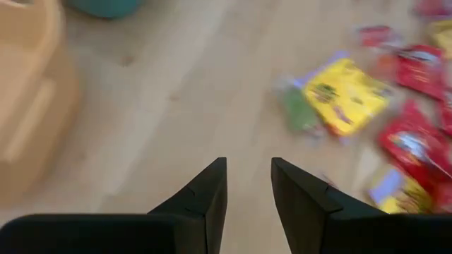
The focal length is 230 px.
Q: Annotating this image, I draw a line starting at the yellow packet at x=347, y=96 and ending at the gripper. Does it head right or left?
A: Left
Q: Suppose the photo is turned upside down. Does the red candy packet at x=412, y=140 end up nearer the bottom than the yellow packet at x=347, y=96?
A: No
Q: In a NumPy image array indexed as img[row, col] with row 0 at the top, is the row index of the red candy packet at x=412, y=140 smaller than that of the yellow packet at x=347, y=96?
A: No
